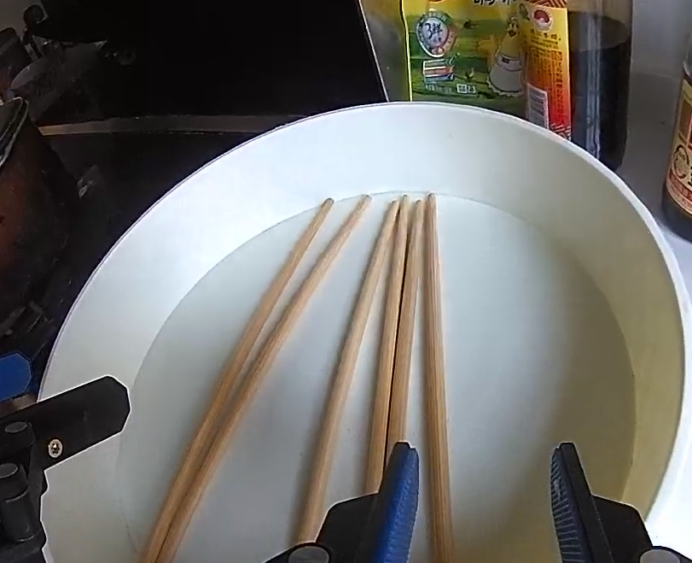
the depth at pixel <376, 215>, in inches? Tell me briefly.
The distance between the lens and pixel <376, 215> is 12.1 in.
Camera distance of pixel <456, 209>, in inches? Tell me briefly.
Pixel <456, 209> appears at a camera distance of 11.4 in.
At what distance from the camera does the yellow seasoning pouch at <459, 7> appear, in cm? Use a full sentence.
From where the picture was taken, the yellow seasoning pouch at <459, 7> is about 34.3 cm away.
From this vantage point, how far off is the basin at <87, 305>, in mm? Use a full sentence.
Looking through the camera, the basin at <87, 305> is about 267 mm away.
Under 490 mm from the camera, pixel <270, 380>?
yes
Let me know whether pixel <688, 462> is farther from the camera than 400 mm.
no
